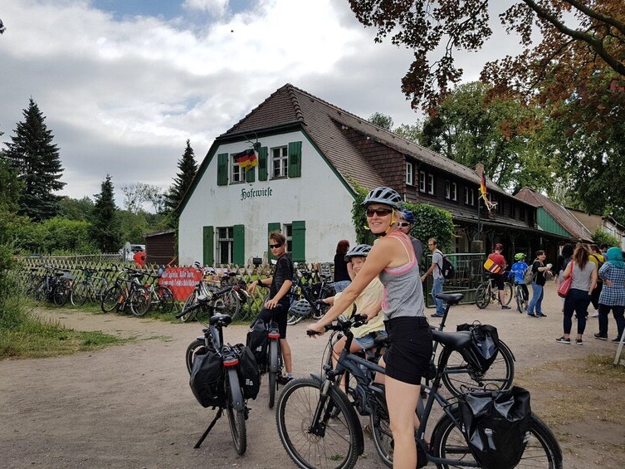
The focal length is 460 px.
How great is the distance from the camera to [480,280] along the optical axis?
52.8ft

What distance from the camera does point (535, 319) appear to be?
38.2ft

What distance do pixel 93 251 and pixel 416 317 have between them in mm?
40173

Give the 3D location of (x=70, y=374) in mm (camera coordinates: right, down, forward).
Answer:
(-3469, 2016, 6597)

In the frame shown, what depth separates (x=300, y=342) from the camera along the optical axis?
28.2ft

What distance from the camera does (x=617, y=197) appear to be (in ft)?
78.8

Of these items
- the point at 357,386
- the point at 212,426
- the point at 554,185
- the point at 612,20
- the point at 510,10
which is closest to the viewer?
the point at 357,386

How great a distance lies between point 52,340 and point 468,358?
308 inches

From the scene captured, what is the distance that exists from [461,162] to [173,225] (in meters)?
28.4

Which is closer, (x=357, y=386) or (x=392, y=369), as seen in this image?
(x=392, y=369)

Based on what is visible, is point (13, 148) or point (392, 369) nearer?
point (392, 369)

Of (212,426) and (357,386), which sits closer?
(357,386)

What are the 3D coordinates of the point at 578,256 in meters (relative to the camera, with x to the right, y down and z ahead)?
(4.68, 0.38, 8.07)

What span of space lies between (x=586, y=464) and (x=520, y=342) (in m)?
5.27

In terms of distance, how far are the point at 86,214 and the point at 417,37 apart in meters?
48.8

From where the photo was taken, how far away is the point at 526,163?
41.7 m

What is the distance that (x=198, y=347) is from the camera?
544cm

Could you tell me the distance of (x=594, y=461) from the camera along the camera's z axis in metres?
3.68

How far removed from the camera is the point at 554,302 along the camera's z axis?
15756 mm

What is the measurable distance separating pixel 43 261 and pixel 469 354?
20087 mm

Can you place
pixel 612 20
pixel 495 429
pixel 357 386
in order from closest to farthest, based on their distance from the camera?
pixel 495 429 < pixel 357 386 < pixel 612 20

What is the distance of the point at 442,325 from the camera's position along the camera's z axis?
15.4ft

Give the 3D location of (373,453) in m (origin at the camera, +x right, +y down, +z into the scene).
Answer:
(0.51, 1.80, 3.77)
